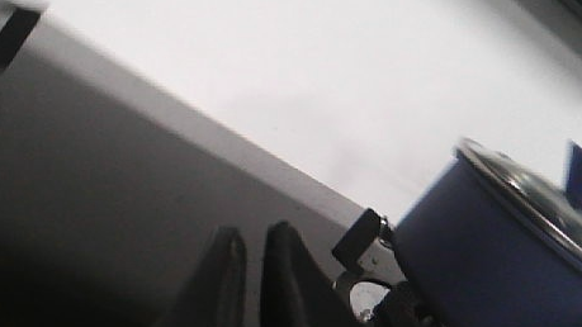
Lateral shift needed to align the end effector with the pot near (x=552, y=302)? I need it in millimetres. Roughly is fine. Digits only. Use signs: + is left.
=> -167
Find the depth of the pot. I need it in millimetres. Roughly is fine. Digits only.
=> 351
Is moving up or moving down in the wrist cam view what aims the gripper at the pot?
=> down
